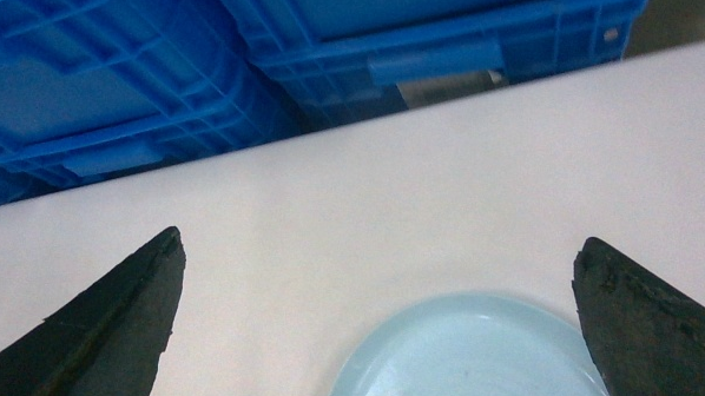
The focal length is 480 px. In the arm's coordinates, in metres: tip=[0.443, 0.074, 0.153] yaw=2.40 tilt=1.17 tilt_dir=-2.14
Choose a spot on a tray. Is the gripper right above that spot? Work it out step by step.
Tray: at (468, 363)
Where the gripper would land: (489, 389)
Error right in the image ~ -0.010 m
Error up in the image ~ 0.014 m
Image right, in the arm's axes = (cos(yaw), sin(yaw)) = (cos(2.40), sin(2.40)) = (-0.737, 0.675)
Image up, in the arm's axes = (-sin(yaw), cos(yaw)) = (-0.675, -0.737)
Move = error right * image right + error up * image up = -0.010 * (-0.737, 0.675) + 0.014 * (-0.675, -0.737) = (-0.002, -0.017) m
Goal = tip + move = (0.443, 0.074) + (-0.002, -0.017) = (0.441, 0.057) m
Distance to move = sqrt((-0.002)**2 + (-0.017)**2) = 0.017 m
Lined up (within 0.02 m)? 0.017 < 0.02, so yes
